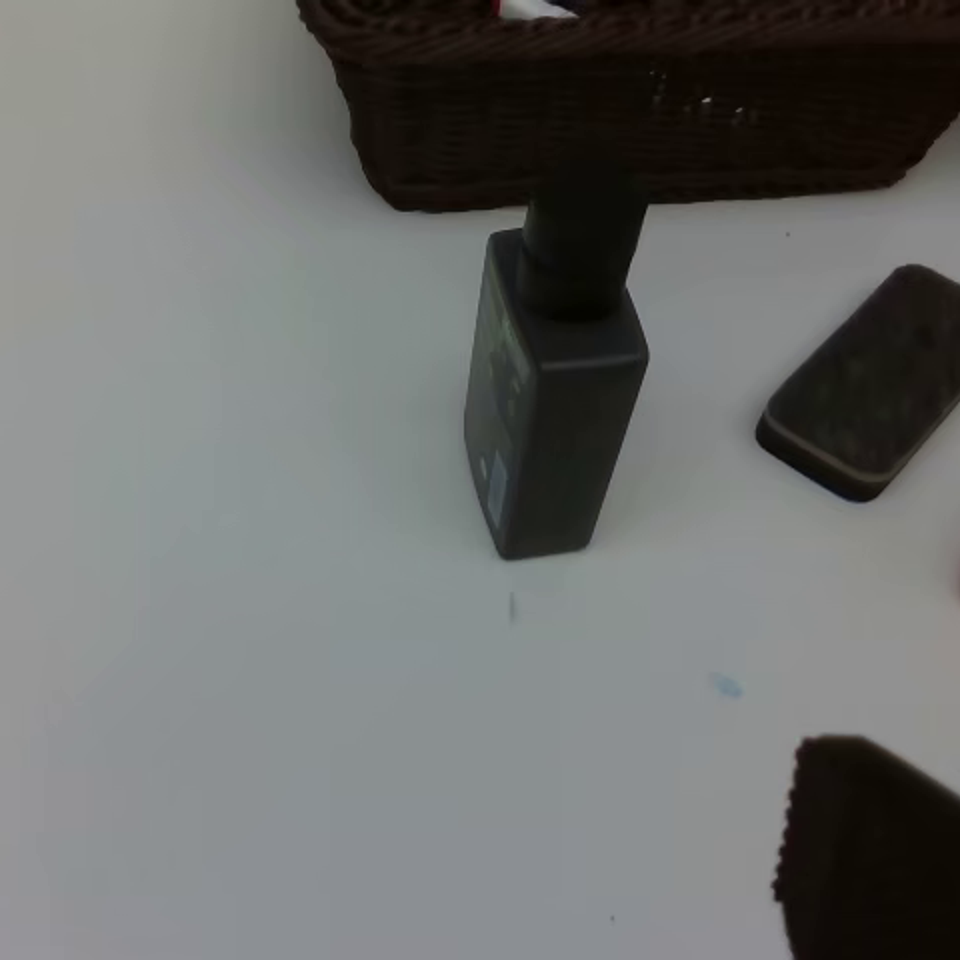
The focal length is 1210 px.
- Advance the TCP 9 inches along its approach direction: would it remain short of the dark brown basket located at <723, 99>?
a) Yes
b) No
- a
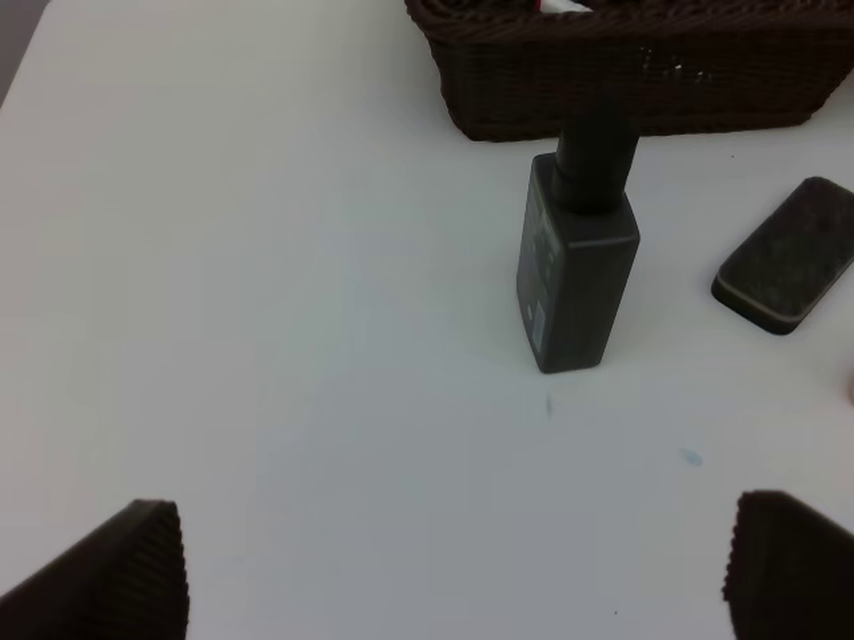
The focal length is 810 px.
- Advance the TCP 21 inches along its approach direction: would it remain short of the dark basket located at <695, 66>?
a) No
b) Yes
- a
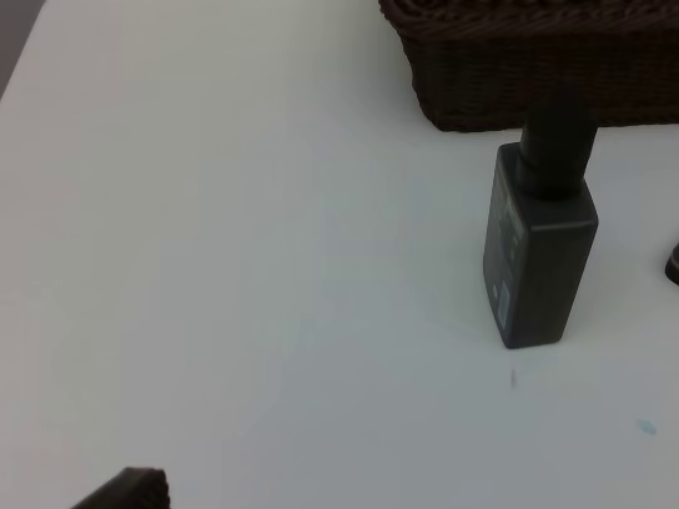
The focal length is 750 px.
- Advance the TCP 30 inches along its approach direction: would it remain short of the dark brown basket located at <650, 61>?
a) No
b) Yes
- a
